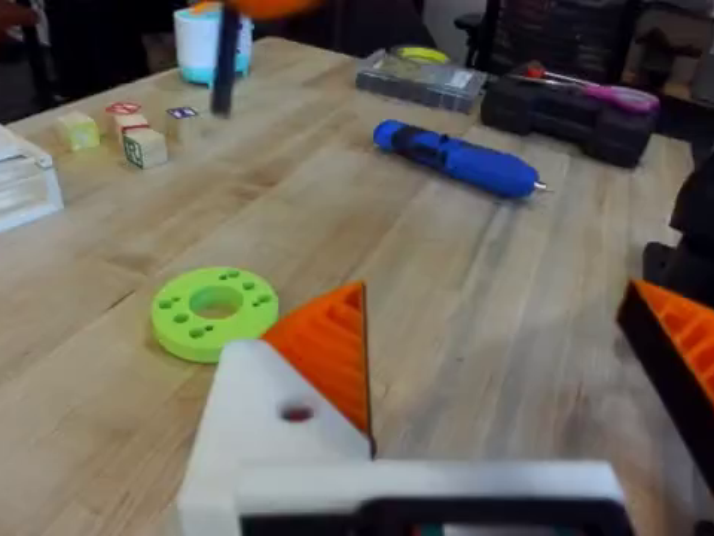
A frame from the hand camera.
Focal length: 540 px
At what distance from the camera does the lime green disc located at (210,310) appear?
A: 0.229 m B: 0.128 m C: 0.409 m
C
I'm wondering how far the lime green disc located at (210,310) is from the spot at pixel (454,271).
A: 0.335 m B: 0.217 m C: 0.141 m D: 0.515 m
B
Please compute the straight-line distance between the blue screwdriver located at (455,157) and the spot at pixel (560,253).
A: 0.323 m B: 0.166 m C: 0.629 m D: 0.086 m
B
Which of the two, the blue screwdriver located at (455,157) or the spot at pixel (383,422), is further from the camera?
A: the spot at pixel (383,422) B: the blue screwdriver located at (455,157)
B
From this vantage point, how far off is the spot at pixel (686,112)?
A: 0.846 m B: 1.679 m C: 0.427 m D: 3.330 m
B
distance from camera to the spot at pixel (421,280)?
A: 0.237 m B: 0.336 m C: 0.476 m
C
Give me the depth of the spot at pixel (560,253).
A: 0.226 m B: 0.831 m C: 0.538 m D: 0.349 m
C
